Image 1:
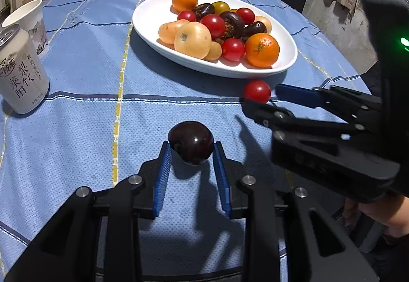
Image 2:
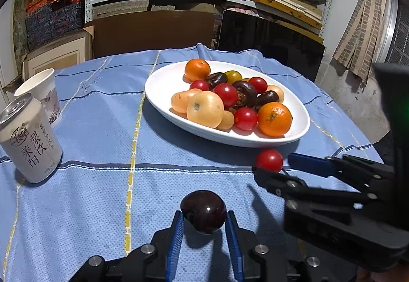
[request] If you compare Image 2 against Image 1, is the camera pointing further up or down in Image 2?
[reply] up
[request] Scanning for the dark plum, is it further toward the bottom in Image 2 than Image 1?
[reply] yes
